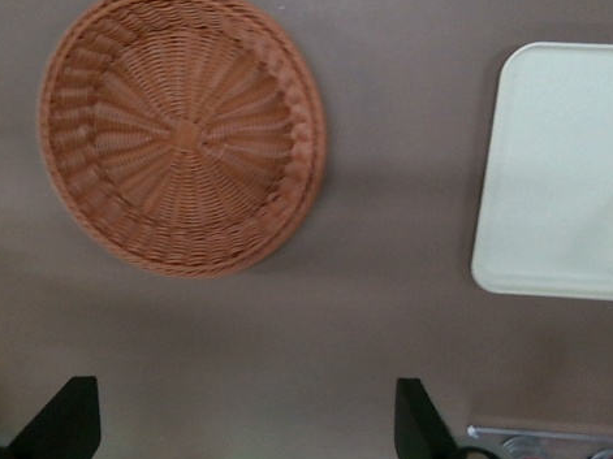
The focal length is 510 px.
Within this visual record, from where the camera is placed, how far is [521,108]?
1.701 ft

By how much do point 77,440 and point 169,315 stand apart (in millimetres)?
502

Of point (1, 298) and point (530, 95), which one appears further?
point (1, 298)

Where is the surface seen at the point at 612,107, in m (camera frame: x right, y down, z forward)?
(0.307, -0.123, 0.513)

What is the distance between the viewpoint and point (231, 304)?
608mm

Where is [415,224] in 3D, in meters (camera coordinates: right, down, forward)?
(0.121, -0.006, 0.564)

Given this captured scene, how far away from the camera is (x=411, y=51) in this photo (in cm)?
50.9

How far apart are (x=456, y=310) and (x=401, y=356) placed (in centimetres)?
8.8

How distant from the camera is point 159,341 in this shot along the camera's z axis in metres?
0.631

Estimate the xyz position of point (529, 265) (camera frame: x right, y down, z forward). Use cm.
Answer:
(24.7, 4.0, 57.0)

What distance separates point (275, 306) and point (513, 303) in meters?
0.275

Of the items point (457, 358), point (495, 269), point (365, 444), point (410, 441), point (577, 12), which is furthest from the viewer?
point (365, 444)

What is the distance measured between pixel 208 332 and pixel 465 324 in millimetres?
308

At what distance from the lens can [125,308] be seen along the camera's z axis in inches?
24.38

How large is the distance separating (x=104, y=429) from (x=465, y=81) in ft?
2.066

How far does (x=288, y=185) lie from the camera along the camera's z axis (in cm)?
52.4

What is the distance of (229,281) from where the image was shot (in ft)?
1.966

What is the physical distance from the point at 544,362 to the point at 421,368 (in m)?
0.144

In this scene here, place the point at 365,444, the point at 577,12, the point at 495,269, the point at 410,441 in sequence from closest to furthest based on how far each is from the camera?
the point at 410,441
the point at 577,12
the point at 495,269
the point at 365,444

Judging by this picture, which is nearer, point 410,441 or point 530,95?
point 410,441

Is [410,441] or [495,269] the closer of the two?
[410,441]

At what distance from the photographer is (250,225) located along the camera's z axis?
0.546 metres

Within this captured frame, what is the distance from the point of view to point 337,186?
55.6cm
